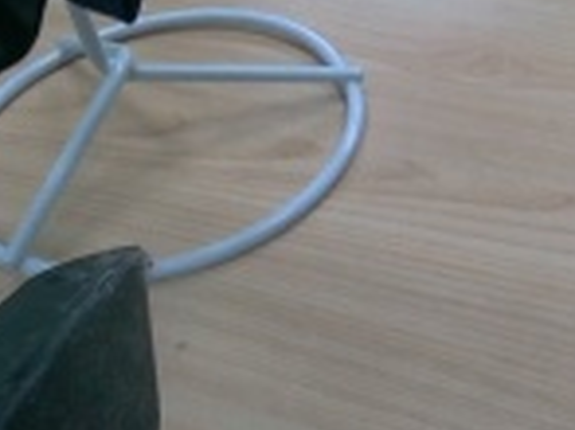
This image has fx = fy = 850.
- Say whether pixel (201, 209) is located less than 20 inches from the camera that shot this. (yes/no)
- Yes
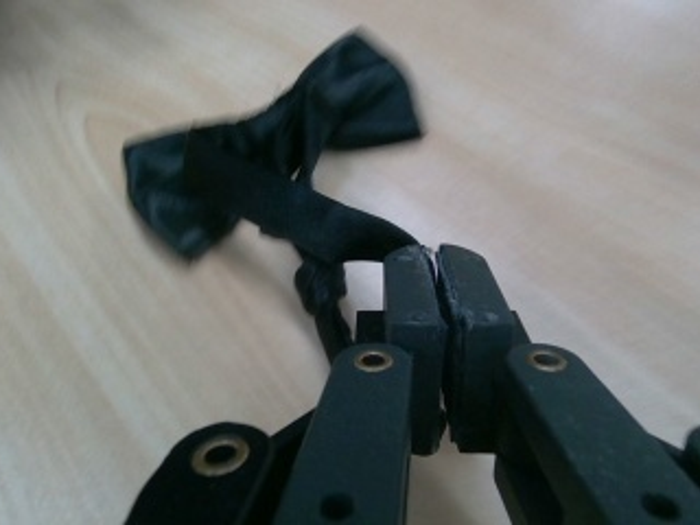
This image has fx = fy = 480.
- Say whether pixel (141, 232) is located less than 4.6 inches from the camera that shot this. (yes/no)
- No
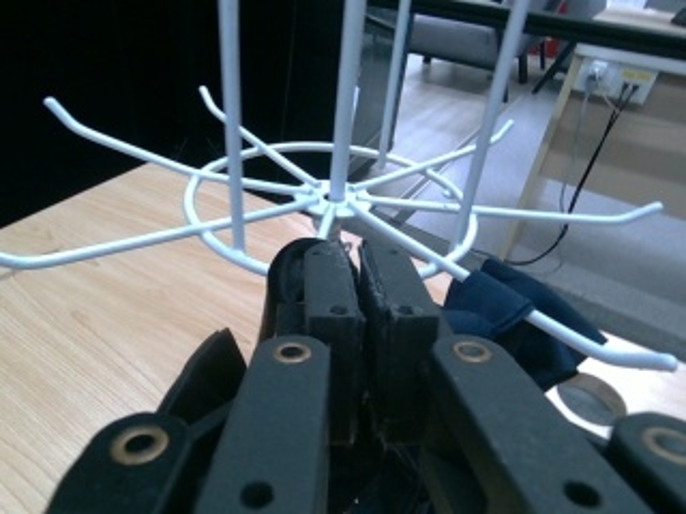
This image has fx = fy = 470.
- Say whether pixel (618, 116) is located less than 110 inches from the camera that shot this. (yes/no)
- Yes
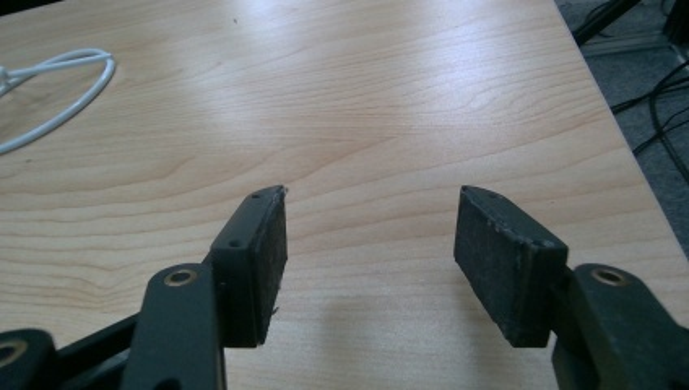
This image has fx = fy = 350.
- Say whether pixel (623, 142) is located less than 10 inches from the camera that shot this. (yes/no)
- Yes
